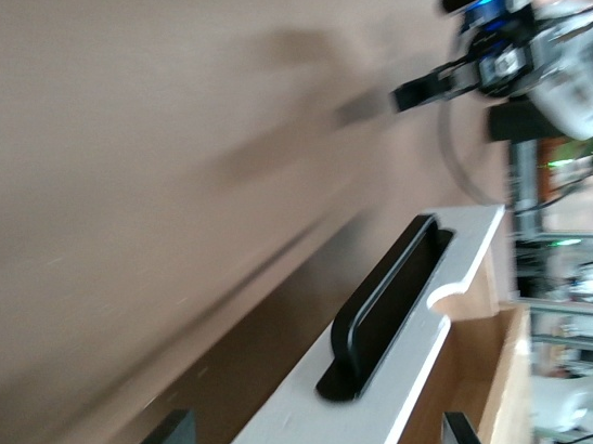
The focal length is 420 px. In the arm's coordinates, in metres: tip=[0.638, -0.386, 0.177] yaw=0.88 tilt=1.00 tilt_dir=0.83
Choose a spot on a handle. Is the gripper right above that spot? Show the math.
Handle: pixel (383, 310)
Going straight down, the gripper lands at: (87, 343)
Error right in the picture ≈ 0.116 m
Error up in the picture ≈ 0.014 m
Picture right, in the arm's axes = (cos(yaw), sin(yaw)) = (cos(0.88), sin(0.88)) = (0.637, 0.771)
Picture up, in the arm's axes = (-sin(yaw), cos(yaw)) = (-0.771, 0.637)
Move = error right × picture right + error up × picture up = 0.116 × (0.637, 0.771) + 0.014 × (-0.771, 0.637) = (0.063, 0.098) m
Goal = tip + move = (0.638, -0.386) + (0.063, 0.098) = (0.701, -0.288) m
Distance to move = √(0.063² + 0.098²) = 0.117 m
Lined up (within 0.02 m)? 0.117 ≥ 0.02, so no
